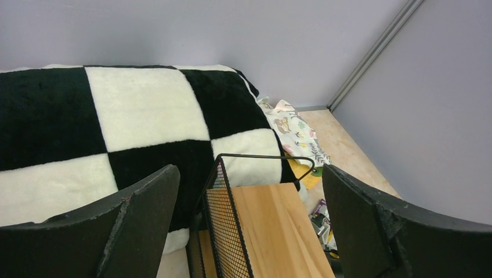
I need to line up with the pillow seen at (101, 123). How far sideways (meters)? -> 0.19 to the left
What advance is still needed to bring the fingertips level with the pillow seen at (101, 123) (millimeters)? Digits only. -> 141
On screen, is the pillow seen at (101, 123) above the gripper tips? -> yes
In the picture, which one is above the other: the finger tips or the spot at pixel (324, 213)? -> the finger tips
